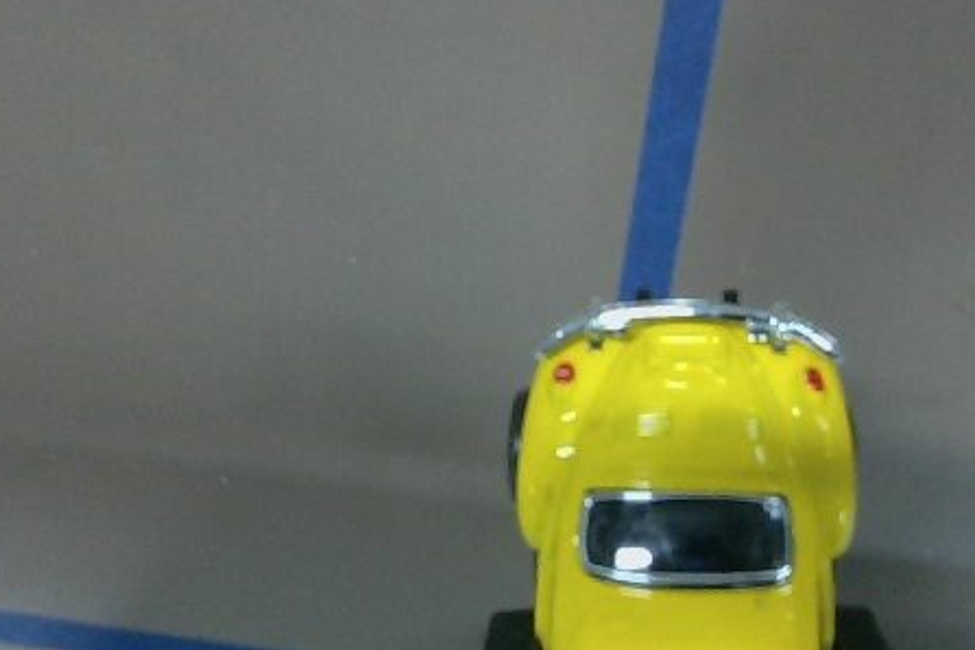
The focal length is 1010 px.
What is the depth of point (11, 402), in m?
0.215
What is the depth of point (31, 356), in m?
0.211
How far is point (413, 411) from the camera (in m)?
0.211
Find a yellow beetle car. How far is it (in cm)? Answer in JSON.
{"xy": [683, 467], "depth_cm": 12.5}
